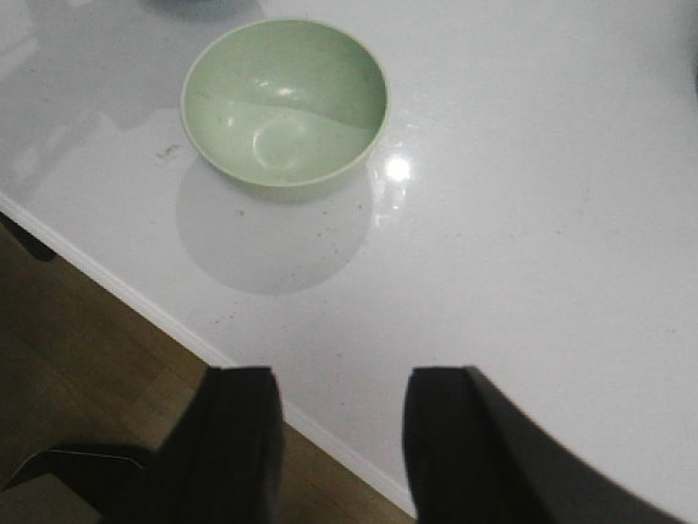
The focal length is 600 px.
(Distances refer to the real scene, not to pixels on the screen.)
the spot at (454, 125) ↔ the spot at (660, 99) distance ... 16 centimetres
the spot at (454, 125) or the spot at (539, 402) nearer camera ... the spot at (539, 402)
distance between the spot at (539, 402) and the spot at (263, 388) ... 31 centimetres
